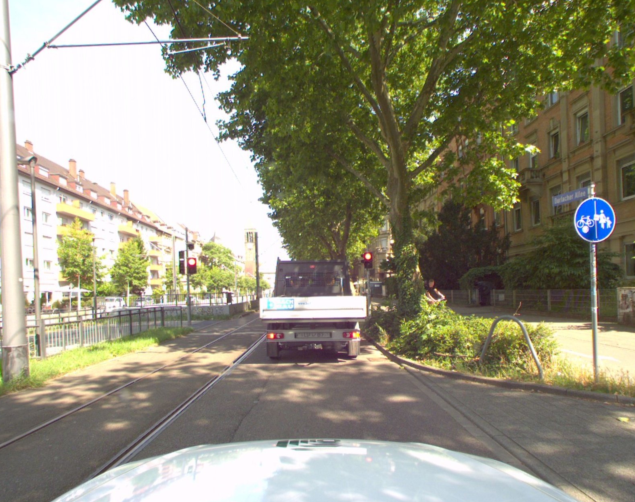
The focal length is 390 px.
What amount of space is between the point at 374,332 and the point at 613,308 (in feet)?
24.3

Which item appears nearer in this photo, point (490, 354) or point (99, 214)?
point (490, 354)

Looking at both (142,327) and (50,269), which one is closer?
(142,327)

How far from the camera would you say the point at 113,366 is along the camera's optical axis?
308 inches

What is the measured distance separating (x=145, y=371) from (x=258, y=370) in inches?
91.2

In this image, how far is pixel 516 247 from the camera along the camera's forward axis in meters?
29.2

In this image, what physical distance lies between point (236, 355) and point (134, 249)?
44.9 meters

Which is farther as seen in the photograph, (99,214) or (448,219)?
(99,214)

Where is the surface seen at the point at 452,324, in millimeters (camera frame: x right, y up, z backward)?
(2619, -1433, -7649)

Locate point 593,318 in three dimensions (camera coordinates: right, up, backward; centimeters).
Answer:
(889, -218, -1286)

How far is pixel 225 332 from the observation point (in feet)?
47.6

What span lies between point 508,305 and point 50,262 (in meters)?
50.2

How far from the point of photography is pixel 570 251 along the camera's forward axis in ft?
48.1

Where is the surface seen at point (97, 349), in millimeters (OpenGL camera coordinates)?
(-5523, -2442, -9390)

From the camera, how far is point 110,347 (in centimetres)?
959

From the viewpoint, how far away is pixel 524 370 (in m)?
6.02

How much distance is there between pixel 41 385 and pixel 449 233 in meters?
24.7

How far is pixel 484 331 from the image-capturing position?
7.10 meters

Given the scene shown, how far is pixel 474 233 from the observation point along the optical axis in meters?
27.6

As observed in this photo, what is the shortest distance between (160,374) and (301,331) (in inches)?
112

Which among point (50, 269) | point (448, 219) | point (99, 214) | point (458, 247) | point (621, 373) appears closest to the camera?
point (621, 373)

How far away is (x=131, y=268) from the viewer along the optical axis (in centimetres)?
4800

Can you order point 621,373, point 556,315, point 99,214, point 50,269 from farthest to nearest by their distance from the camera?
point 99,214 → point 50,269 → point 556,315 → point 621,373
